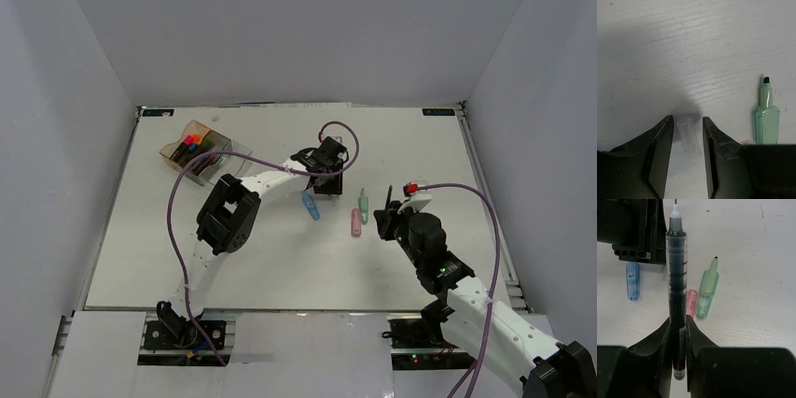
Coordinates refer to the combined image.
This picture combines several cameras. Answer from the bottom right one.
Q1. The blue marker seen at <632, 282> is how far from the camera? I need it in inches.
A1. 12.3 in

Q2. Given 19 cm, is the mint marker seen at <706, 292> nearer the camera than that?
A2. no

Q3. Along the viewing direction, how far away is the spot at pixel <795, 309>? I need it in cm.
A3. 24.6 cm

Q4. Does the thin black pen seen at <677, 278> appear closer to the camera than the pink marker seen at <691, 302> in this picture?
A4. yes

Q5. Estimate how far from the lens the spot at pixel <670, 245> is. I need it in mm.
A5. 73 mm

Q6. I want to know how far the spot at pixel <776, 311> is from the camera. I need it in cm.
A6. 25.0 cm

